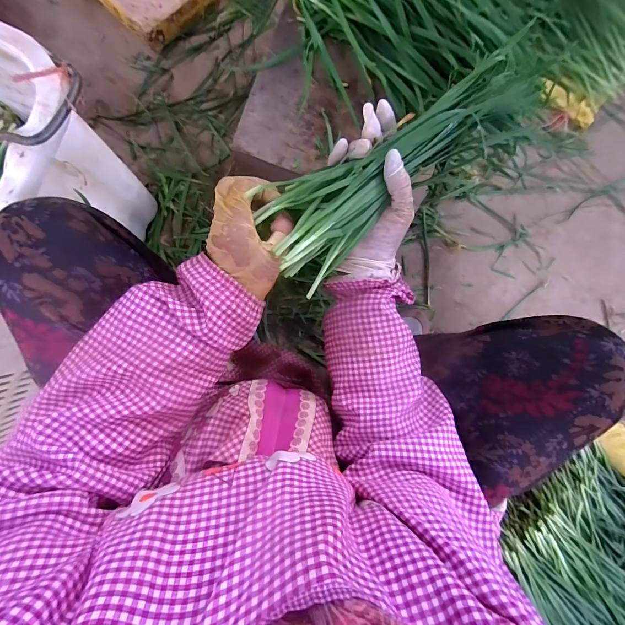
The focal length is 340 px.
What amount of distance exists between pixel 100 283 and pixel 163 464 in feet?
0.599

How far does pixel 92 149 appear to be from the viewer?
43.8 centimetres

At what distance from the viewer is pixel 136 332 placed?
0.298m

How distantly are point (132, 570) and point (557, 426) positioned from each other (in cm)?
35.2

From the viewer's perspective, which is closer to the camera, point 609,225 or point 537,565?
point 537,565

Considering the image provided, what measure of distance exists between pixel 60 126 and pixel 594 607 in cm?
98.1

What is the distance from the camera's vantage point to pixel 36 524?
0.792 ft

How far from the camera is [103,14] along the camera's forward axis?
682mm

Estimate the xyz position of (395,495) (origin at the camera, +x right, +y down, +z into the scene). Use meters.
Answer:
(0.068, 0.150, 0.280)

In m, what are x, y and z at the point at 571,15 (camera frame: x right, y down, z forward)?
(0.507, -0.581, 0.668)

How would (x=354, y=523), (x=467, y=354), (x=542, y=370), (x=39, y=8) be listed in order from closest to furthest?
(x=354, y=523)
(x=542, y=370)
(x=467, y=354)
(x=39, y=8)

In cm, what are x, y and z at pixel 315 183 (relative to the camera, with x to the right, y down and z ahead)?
(0.3, -11.7, 31.1)

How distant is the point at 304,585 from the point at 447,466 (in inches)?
9.14

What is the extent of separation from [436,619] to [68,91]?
1.713 ft

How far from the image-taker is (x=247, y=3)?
727mm

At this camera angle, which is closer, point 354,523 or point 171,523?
point 171,523

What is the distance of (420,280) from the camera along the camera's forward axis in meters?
0.723

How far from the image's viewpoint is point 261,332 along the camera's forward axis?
27.27 inches

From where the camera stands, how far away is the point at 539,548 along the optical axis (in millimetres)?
540

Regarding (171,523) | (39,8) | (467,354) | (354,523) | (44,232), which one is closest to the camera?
(171,523)

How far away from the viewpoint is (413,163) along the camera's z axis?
1.090ft

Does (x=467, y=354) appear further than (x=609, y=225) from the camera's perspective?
No

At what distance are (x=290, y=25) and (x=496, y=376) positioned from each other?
55.3cm
